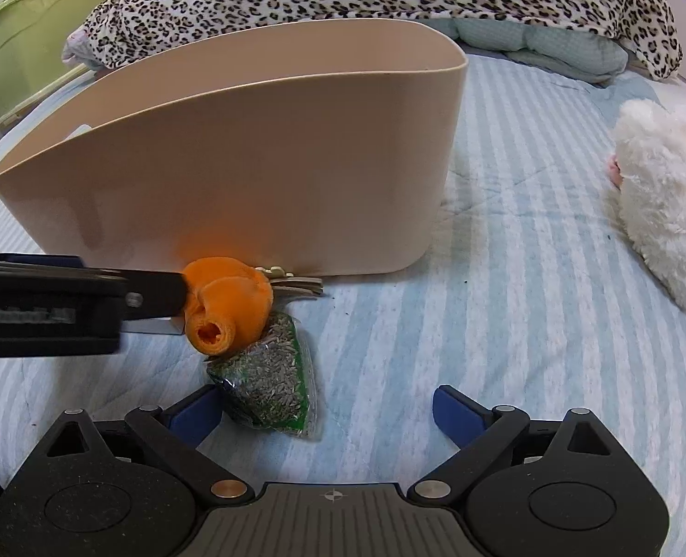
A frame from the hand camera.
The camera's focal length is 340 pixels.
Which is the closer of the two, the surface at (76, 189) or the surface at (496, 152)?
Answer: The surface at (76, 189) is closer to the camera.
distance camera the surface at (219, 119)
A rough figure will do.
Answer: It's 111 millimetres away.
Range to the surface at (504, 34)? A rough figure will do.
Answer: The depth is 510 millimetres.
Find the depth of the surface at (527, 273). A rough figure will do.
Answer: About 193 millimetres.
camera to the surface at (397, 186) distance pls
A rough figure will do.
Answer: Approximately 143 millimetres.
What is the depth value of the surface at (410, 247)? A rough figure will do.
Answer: Approximately 180 millimetres.
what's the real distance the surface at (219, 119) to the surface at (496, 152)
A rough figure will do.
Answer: approx 259 millimetres
